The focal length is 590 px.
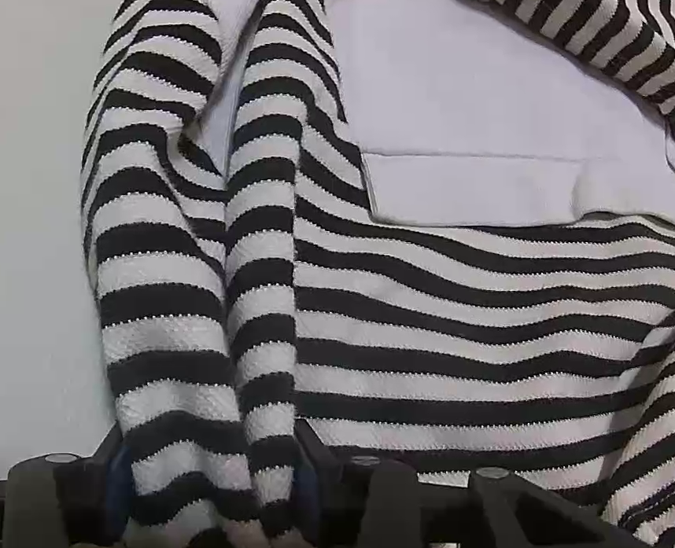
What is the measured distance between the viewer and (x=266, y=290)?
15.4cm

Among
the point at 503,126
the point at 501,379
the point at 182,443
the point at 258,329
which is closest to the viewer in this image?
the point at 182,443

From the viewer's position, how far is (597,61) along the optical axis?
0.826 feet

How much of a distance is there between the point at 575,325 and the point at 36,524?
17.3 centimetres

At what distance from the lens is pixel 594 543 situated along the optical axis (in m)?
0.08

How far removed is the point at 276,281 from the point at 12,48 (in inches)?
5.41

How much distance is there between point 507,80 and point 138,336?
18.4cm

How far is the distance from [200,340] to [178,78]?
0.284 feet

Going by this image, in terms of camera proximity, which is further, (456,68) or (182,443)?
(456,68)

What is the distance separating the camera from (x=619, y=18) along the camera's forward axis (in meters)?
0.23

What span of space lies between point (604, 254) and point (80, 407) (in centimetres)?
18.9

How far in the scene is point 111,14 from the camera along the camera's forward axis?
199 millimetres

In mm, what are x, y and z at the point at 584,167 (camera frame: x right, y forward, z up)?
(104, 224, 43)

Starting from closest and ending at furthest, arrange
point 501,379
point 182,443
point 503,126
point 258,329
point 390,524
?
point 390,524 → point 182,443 → point 258,329 → point 501,379 → point 503,126

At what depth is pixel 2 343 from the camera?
15.0cm

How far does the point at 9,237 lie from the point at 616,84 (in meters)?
0.27

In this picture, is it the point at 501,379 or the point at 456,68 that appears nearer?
the point at 501,379

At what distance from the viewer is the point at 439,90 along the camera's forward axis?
0.22 metres

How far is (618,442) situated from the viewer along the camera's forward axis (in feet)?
0.56

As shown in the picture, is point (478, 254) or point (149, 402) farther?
point (478, 254)

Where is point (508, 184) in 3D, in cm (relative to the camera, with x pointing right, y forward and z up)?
(6.4, 20.7, 3.2)

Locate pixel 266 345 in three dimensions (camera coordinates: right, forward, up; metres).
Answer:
(-0.018, 0.145, -0.018)

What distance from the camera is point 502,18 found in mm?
250
